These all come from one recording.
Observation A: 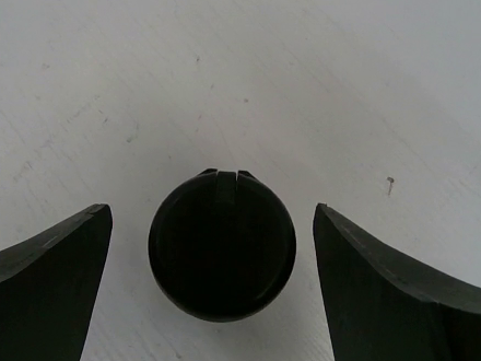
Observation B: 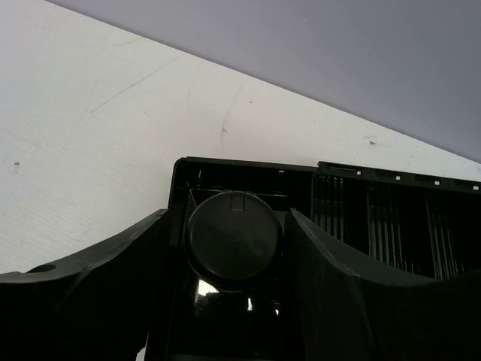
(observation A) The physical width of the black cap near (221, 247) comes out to 0.04 m.
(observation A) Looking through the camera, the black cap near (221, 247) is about 0.11 m away.
